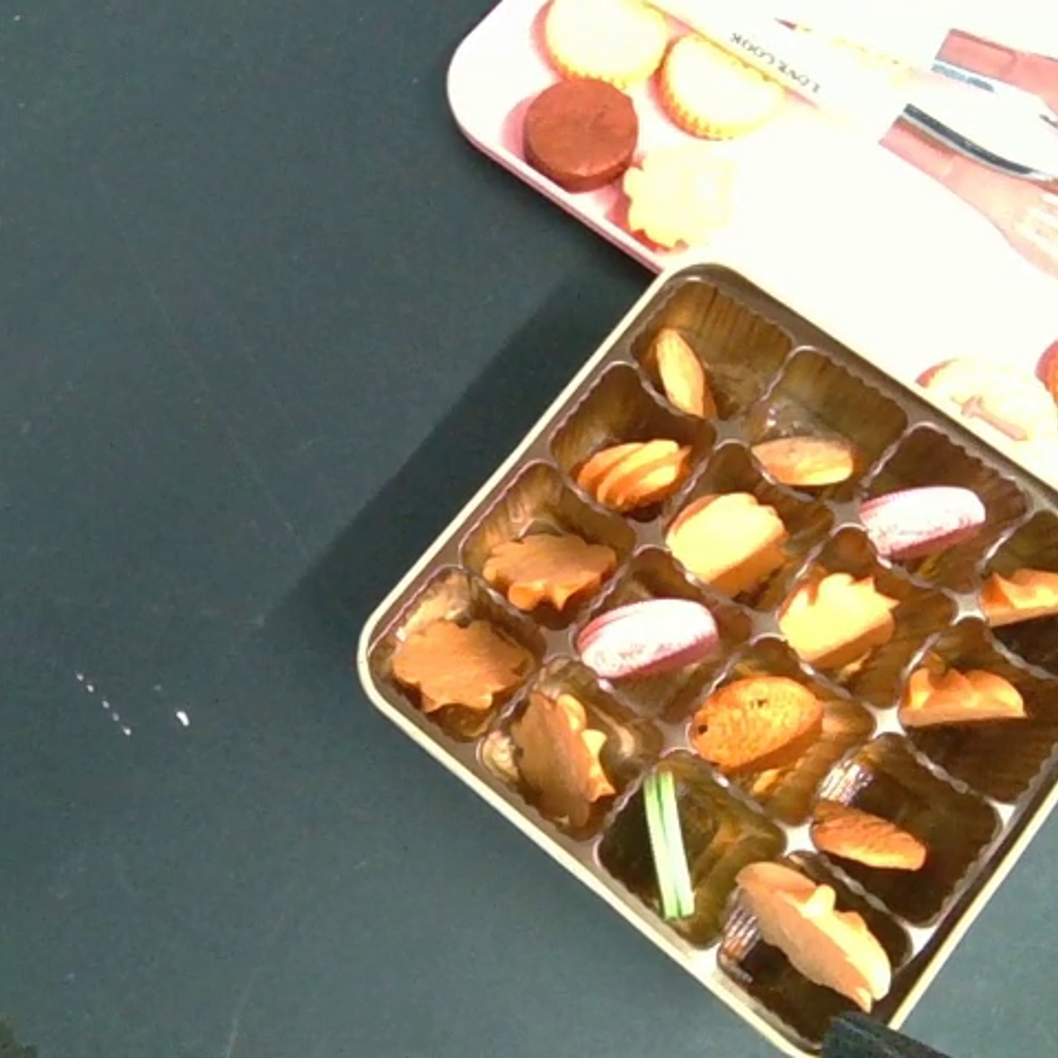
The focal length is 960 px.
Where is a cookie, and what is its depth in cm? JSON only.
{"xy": [543, 567], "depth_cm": 30.7}
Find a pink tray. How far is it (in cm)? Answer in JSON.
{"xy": [900, 274], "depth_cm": 35.6}
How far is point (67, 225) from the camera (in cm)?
38.8
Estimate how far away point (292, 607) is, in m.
0.347
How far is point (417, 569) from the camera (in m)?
0.288
